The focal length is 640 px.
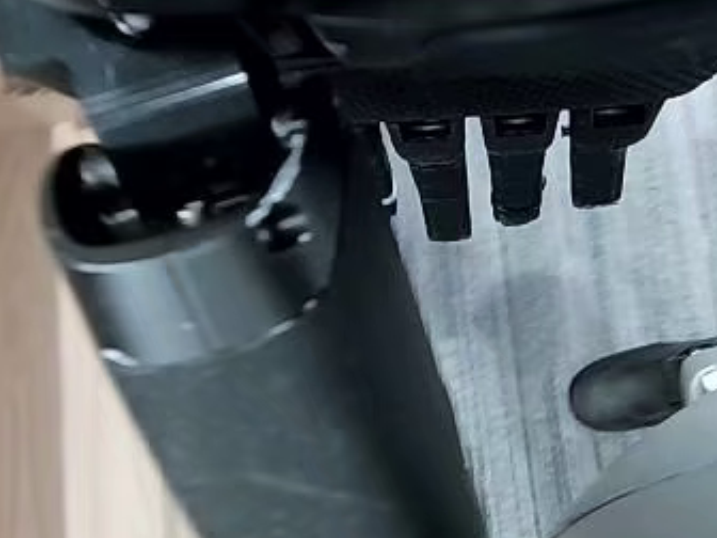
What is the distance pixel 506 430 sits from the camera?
23.20 inches

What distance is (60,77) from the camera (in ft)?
0.22

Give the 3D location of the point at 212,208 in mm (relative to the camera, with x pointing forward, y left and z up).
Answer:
(70, 15, 6)

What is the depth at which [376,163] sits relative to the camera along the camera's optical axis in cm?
8.1

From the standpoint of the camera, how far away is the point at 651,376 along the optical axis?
0.53 meters

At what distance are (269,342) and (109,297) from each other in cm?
1.6

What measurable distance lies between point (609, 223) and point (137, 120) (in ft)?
1.87

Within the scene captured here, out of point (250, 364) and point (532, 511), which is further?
point (532, 511)

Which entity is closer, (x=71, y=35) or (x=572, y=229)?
(x=71, y=35)

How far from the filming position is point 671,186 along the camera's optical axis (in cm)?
55.9

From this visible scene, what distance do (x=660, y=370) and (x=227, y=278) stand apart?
1.798 feet

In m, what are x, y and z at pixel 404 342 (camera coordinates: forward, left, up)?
(0.076, -0.006, -0.009)

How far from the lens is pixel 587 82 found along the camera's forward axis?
6.9 centimetres

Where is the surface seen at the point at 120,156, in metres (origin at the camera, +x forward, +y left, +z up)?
(0.068, 0.023, 0.011)

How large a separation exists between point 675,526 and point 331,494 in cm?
8.0

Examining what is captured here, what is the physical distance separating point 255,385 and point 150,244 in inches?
0.69

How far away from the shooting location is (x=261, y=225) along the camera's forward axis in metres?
0.06

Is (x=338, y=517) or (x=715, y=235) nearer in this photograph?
(x=338, y=517)

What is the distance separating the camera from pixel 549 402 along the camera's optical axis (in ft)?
1.89

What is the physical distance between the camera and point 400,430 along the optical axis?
76 mm

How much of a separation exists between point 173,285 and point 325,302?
14mm
